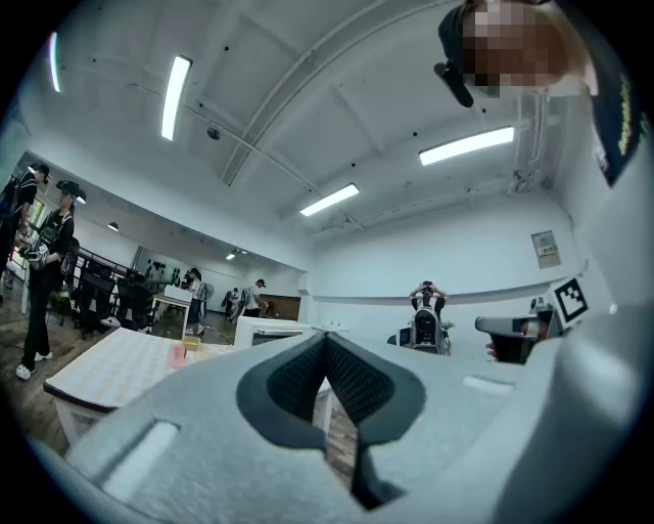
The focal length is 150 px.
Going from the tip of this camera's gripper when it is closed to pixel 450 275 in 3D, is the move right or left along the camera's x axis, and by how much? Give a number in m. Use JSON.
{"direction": "right", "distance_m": 2.047}

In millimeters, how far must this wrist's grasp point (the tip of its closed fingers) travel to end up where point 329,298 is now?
3905

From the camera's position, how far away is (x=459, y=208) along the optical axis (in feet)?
7.42

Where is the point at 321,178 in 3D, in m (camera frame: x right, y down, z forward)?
(-0.089, -1.539, 2.771)

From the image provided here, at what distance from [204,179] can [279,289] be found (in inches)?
165.77

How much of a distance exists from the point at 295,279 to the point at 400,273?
3.37 metres

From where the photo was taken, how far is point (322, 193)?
292.3 centimetres

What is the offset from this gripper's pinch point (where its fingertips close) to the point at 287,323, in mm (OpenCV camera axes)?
(-263, 382, 852)

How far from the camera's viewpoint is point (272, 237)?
3727 mm

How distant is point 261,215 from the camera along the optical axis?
11.630 ft

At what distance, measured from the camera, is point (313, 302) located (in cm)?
421.5

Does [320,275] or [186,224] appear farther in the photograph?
[320,275]

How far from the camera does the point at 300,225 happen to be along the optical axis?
4342 millimetres

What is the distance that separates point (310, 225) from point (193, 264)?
4250 millimetres

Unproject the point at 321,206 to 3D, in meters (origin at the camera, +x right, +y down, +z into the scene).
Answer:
(-0.081, -0.910, 2.601)

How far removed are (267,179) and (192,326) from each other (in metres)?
4.22

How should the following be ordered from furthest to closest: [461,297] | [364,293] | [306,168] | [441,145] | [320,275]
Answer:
[320,275]
[364,293]
[306,168]
[461,297]
[441,145]

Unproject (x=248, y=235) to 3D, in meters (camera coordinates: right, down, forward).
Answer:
(-1.755, -0.513, 3.272)

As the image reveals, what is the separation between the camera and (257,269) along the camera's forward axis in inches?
233.42

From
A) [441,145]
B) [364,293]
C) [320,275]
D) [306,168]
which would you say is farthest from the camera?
[320,275]

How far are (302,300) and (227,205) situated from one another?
10.450 ft

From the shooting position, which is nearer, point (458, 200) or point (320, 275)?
point (458, 200)

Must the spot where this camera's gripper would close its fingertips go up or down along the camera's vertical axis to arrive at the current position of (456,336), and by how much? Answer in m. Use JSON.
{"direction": "down", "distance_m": 1.168}

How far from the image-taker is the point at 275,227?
12.497 feet

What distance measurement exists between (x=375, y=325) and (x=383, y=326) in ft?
0.57

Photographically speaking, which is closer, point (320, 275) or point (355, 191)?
point (355, 191)

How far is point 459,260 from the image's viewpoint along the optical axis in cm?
209.5
